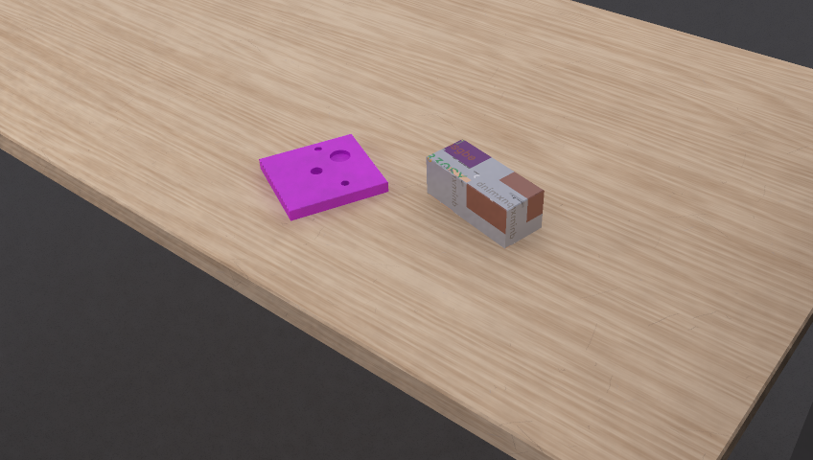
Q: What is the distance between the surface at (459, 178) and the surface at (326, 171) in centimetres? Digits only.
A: 15.1
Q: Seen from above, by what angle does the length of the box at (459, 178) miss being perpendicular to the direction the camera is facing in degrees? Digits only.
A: 52
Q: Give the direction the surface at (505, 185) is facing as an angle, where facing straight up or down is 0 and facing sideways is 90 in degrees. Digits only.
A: 0
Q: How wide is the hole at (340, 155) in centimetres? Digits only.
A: 2.2
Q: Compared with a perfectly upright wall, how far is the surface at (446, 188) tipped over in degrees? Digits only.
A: 0
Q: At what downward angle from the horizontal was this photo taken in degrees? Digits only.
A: 39
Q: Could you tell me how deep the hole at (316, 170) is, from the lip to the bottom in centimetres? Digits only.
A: 0.7
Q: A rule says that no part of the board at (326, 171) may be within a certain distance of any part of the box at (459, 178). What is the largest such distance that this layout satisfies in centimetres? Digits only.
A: 3.9
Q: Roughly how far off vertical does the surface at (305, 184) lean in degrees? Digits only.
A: 90
